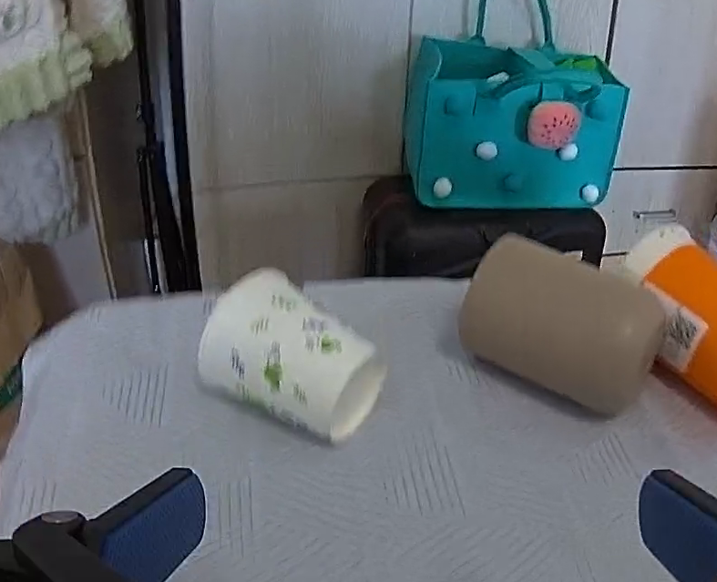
Prompt: How far is the spot at pixel (290, 44) from me, looking through this camera (centimeters)?
Response: 94 centimetres

Prompt: How far is the spot at pixel (516, 280) from me, looking through this camera (centimeters)?
Response: 37 centimetres

Prompt: How far is the spot at pixel (233, 433) from me, looking through this camera (centimeters)?
Response: 35 centimetres

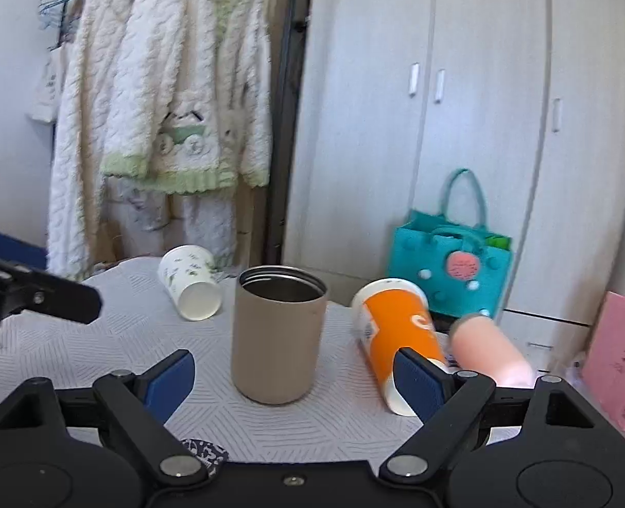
Prompt: How far is the spot at pixel (129, 203) from me, looking through this camera (centimeters)?
Response: 132 centimetres

Prompt: How far is the spot at pixel (4, 331) from me, looking through this camera (centimeters)?
Response: 31 centimetres

Prompt: How far is the spot at pixel (498, 138) from me, looking through this camera (centimeters)?
Response: 93 centimetres

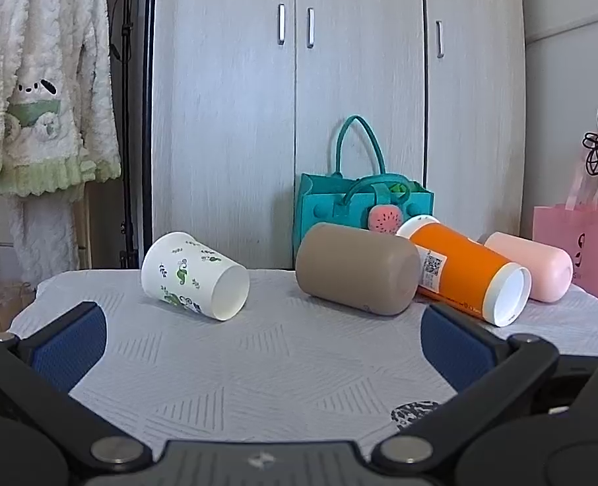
Prompt: How far is the spot at pixel (348, 334) from me, looking through this camera (centimeters)?
Response: 41 centimetres

Prompt: How far is the spot at pixel (567, 10) from me, looking through this camera (centimeters)?
Response: 106 centimetres

Prompt: How far is the spot at pixel (337, 282) from me, looking through this camera (centimeters)?
Response: 46 centimetres

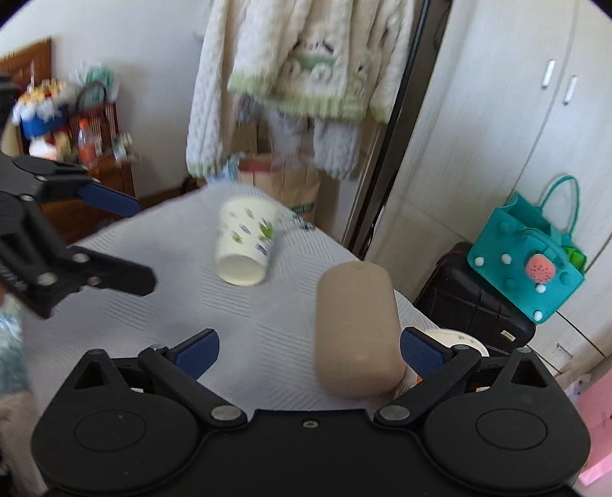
Prompt: How far is the spot at pixel (455, 217) from me, looking through this camera (centimeters)?
Response: 79 centimetres

Prompt: How far is the spot at pixel (194, 332) from me, looking through this camera (centimeters)?
Response: 25 centimetres

Prompt: How far is the spot at pixel (420, 271) from me, looking through this camera (centimeters)?
Response: 97 centimetres

